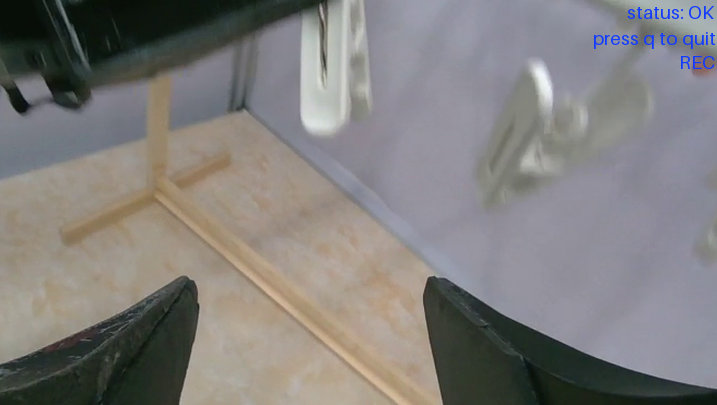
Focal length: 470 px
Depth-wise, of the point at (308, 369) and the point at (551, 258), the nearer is the point at (308, 369).
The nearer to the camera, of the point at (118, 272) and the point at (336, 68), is the point at (336, 68).
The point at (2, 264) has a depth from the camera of 0.503 meters.
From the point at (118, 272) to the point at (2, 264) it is 0.124 meters.
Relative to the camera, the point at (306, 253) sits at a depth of 0.657 meters.
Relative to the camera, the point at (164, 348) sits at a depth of 0.110 meters.
